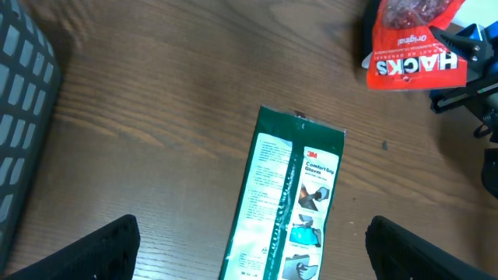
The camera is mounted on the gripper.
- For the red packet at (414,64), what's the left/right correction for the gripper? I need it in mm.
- 209 mm right, more or less.
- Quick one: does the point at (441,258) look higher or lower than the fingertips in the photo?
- In the photo, the point at (441,258) appears lower than the fingertips.
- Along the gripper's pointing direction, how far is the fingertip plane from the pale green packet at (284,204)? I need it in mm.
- Looks like 206 mm.
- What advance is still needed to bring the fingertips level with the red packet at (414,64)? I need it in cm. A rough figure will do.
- Close to 26 cm.
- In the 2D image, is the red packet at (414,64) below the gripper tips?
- No.
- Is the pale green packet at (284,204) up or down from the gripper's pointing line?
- In the tool frame, the vertical direction toward the pale green packet at (284,204) is down.
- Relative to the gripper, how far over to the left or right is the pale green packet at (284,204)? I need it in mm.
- For the pale green packet at (284,204): 47 mm right.
